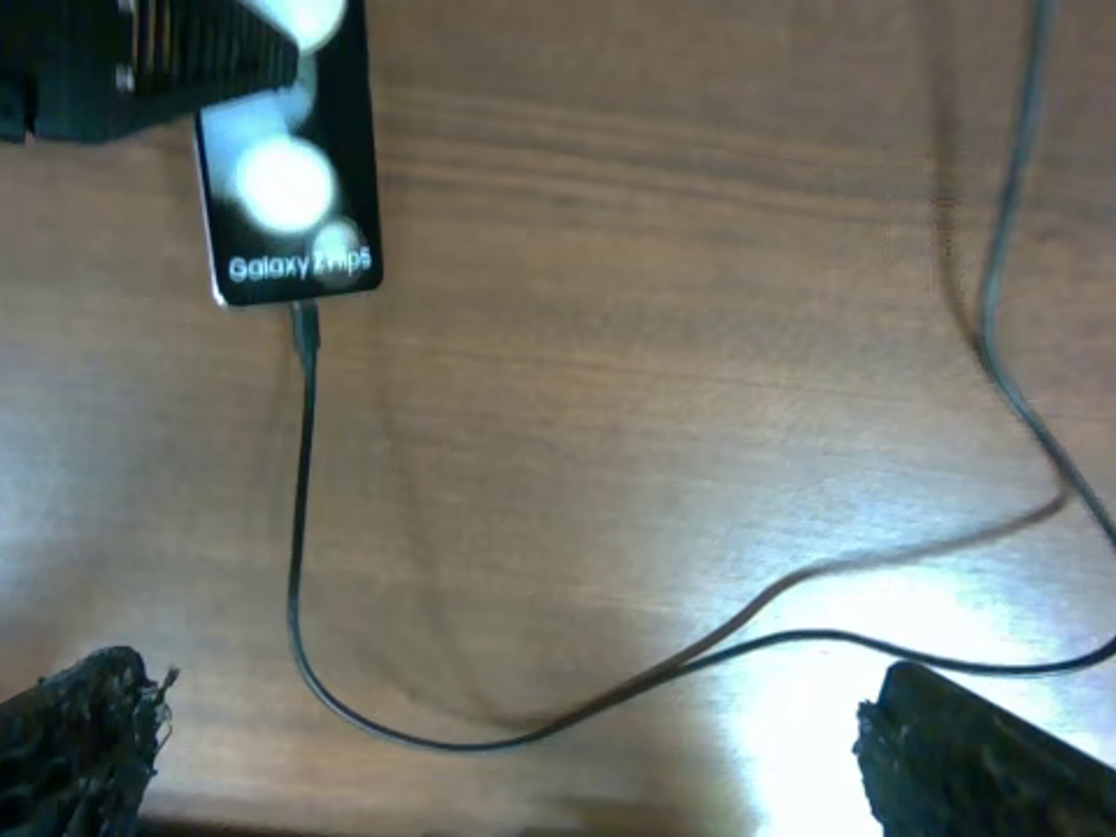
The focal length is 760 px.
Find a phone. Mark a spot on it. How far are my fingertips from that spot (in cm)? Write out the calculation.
Where the fingertips would meet: at (517, 692), depth ≈ 9.5 cm
Phone: at (284, 140), depth ≈ 29.4 cm
Forward = object depth - fingertip depth = 29.4 - 9.5 = 19.9 cm
Right of the fingertips ≈ -9.1 cm
Down from the fingertips ≈ -14.3 cm
Total distance = √(forward² + right² + down²) = √(19.9² + (-9.1)² + (-14.3)²) = 26.1 cm
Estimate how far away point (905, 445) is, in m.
0.328
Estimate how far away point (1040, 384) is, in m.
0.320
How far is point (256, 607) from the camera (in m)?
0.353
